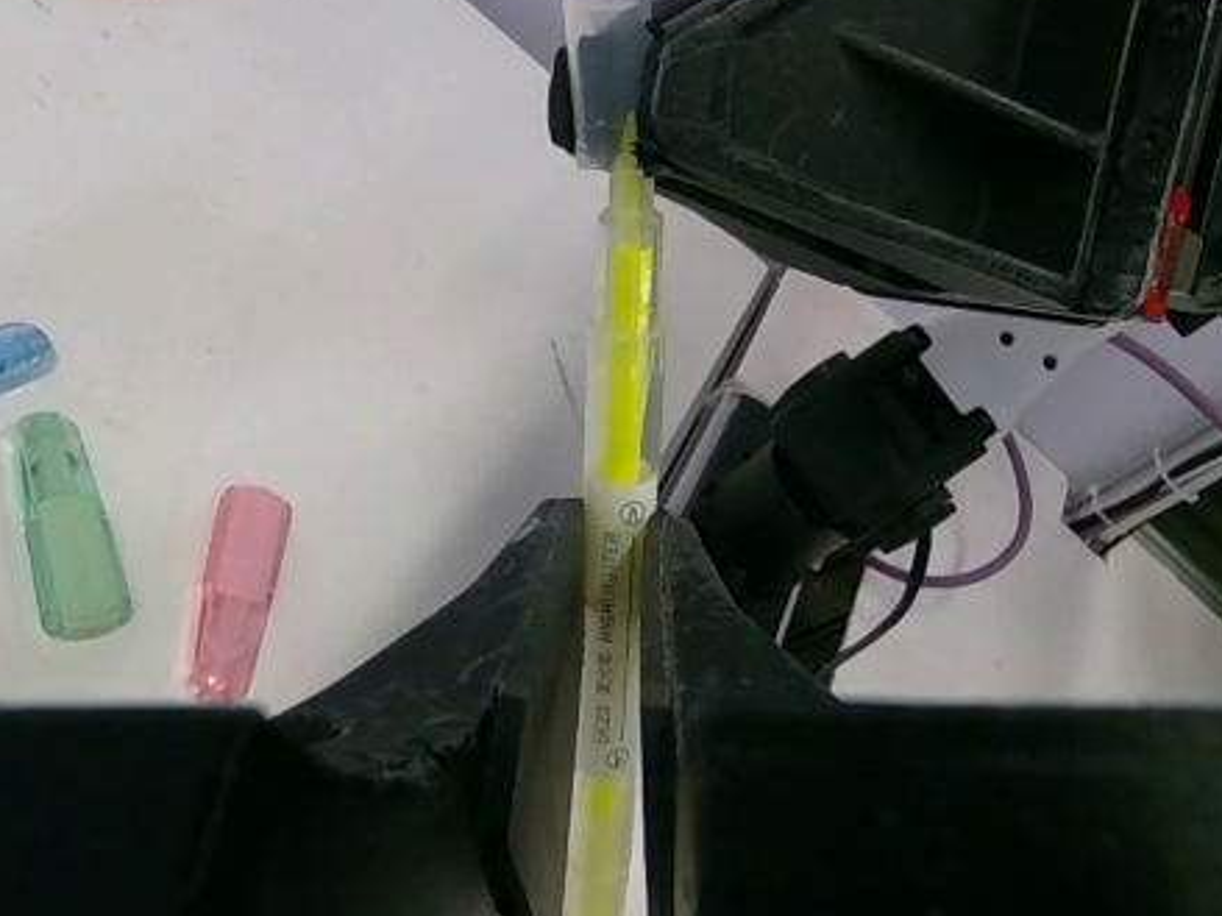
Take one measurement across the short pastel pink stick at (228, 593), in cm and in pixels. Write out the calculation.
Actual size ≈ 2.5 cm
Edges: (202, 587), (272, 603)
Size in the image = √((272 - 202)² + (603 - 587)²) = 72 px
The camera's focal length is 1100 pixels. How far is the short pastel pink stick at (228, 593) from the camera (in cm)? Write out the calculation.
Depth = focal length · actual size / size in the image = 1100 · 2.5 / 72 = 38.2 cm
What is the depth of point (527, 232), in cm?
62.0
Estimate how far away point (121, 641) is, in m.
0.37
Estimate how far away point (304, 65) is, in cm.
58.7
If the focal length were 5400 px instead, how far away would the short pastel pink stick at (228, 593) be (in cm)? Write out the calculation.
Depth = focal length · actual size / size in the image = 5400 · 2.5 / 72 = 187.5 cm
